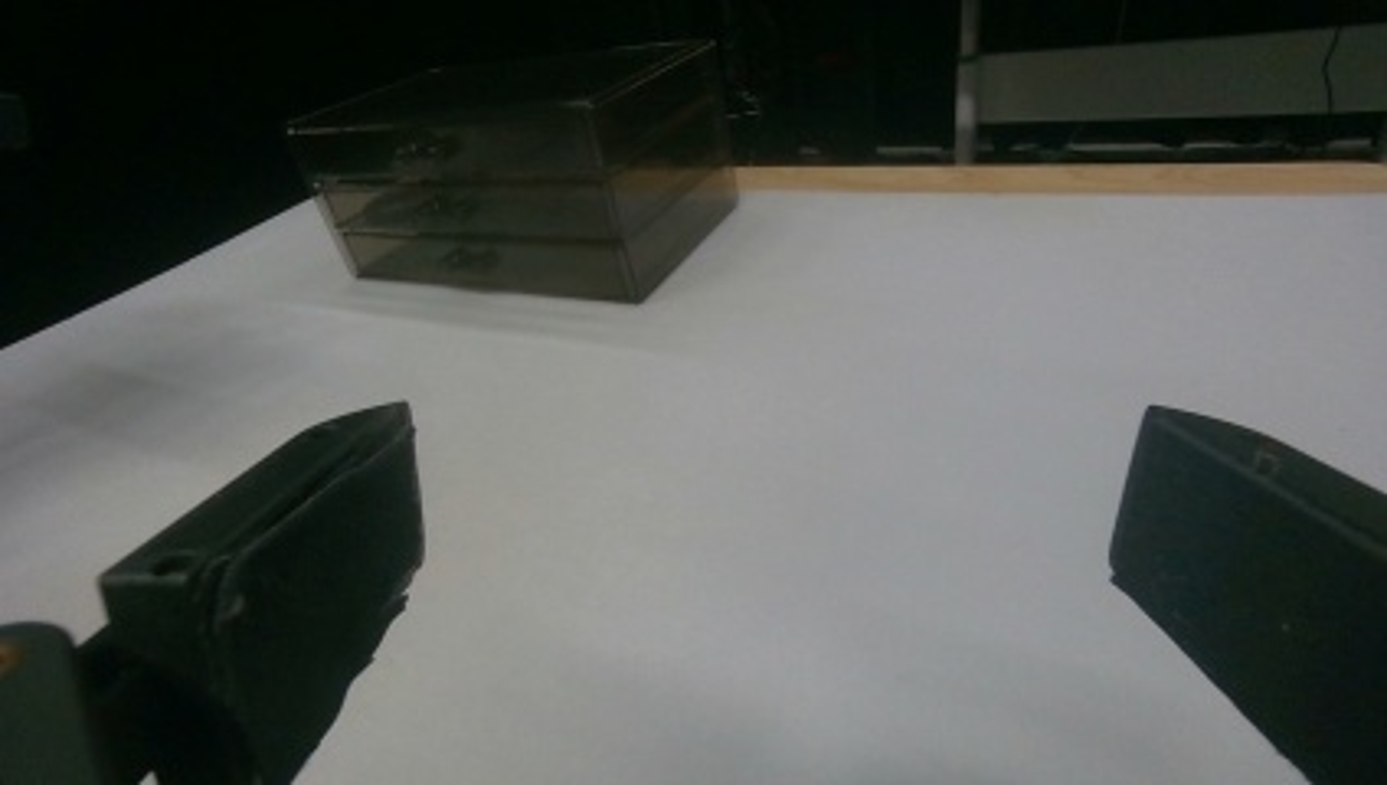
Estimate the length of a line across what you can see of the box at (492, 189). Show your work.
True size ≈ 25.7 cm
Endpoints: (324, 210), (727, 162)
Size in the image = √((727 - 324)² + (210 - 162)²) = 406 px
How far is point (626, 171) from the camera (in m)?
0.351
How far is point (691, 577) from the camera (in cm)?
22.4
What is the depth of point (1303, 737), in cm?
6.8
